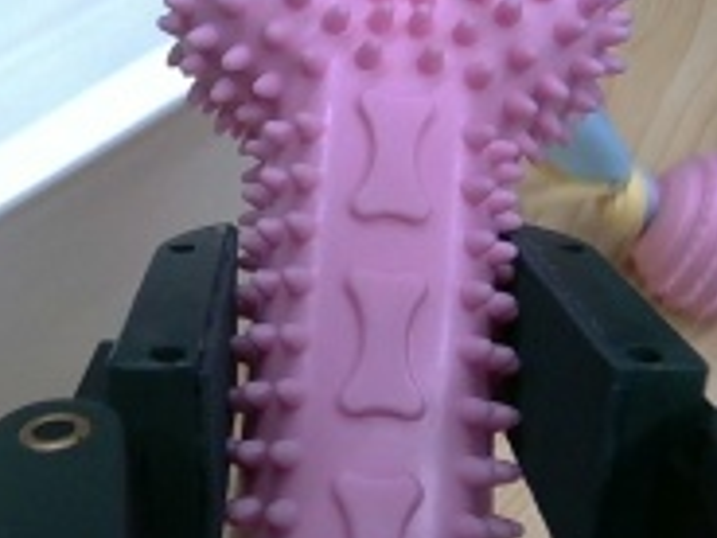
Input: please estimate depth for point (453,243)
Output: 0.08 m
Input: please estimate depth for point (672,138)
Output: 0.36 m
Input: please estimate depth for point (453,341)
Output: 0.08 m
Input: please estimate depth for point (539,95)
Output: 0.09 m
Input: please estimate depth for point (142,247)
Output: 0.18 m
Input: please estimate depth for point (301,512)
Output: 0.07 m
